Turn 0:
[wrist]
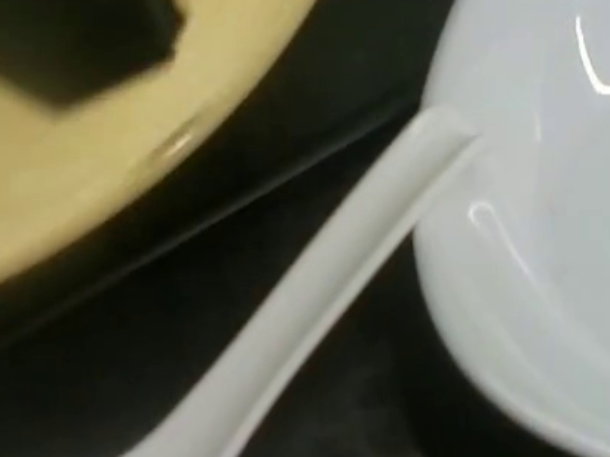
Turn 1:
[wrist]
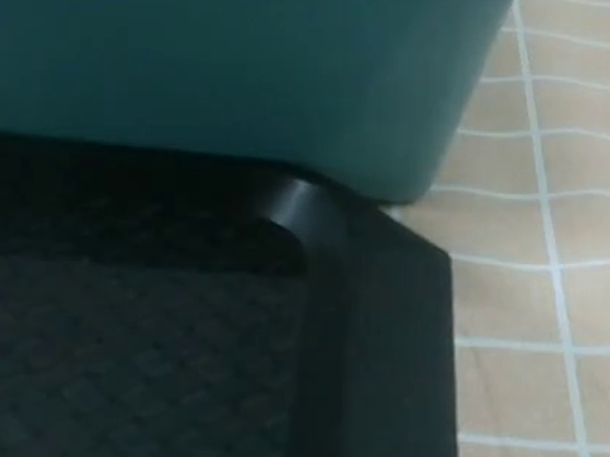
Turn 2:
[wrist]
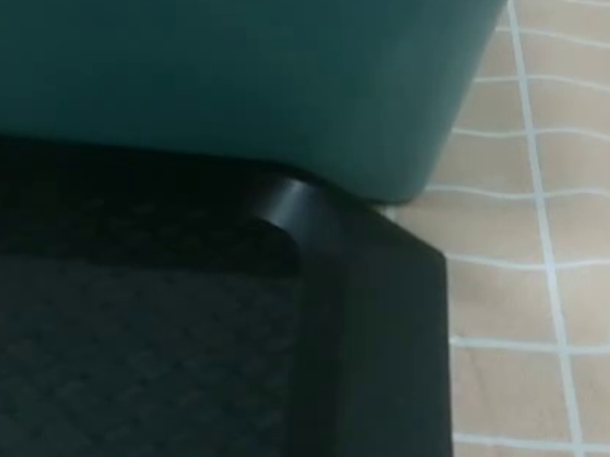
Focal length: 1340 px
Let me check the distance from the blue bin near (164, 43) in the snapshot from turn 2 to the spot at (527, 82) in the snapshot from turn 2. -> about 0.173 metres
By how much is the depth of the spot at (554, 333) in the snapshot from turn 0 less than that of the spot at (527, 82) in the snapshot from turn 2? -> 0.244 metres
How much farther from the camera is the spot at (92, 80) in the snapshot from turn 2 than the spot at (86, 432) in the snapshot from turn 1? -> 0.075 metres
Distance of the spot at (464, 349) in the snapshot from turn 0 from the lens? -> about 0.240 metres
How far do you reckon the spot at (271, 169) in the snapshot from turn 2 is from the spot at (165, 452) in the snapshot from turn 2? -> about 0.117 metres
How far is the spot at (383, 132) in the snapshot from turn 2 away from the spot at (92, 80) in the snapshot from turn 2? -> about 0.086 metres
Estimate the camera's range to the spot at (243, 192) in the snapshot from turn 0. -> about 0.292 metres
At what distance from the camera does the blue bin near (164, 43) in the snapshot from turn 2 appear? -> about 0.385 metres
